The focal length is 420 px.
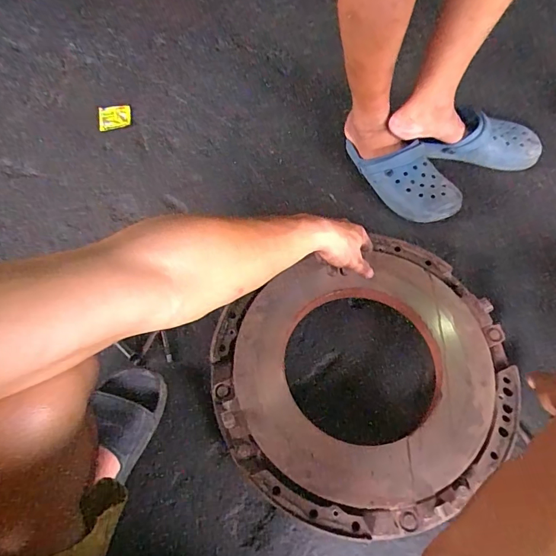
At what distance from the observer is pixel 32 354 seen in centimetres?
24.0

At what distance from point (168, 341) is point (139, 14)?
2.830ft

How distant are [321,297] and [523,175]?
0.513 metres

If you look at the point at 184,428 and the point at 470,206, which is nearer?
the point at 184,428

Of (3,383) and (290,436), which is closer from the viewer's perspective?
(3,383)

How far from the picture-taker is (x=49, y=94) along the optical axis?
106.2cm

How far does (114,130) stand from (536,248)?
3.006 feet

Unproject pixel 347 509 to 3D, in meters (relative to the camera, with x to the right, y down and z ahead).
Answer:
(0.095, 0.317, 0.577)

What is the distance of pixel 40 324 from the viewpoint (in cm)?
24.1

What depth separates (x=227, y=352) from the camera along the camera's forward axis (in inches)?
27.09

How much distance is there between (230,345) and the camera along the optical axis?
69.3 centimetres

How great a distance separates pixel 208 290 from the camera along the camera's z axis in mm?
341

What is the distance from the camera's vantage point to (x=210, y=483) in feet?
2.064

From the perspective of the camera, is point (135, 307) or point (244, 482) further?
point (244, 482)

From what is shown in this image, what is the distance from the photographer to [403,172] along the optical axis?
2.638 feet

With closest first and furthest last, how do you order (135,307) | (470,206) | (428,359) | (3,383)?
1. (3,383)
2. (135,307)
3. (428,359)
4. (470,206)

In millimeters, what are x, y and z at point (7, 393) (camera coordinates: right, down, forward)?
(-158, 68, 246)

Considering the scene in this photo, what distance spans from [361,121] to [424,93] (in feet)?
0.397

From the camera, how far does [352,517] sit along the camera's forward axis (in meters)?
0.571

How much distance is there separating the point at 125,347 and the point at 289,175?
19.63 inches

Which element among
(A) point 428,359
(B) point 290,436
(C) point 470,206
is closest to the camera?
(B) point 290,436

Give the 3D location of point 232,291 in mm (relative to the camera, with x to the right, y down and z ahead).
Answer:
(-39, 12, 366)

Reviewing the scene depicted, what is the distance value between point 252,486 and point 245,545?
7.7cm
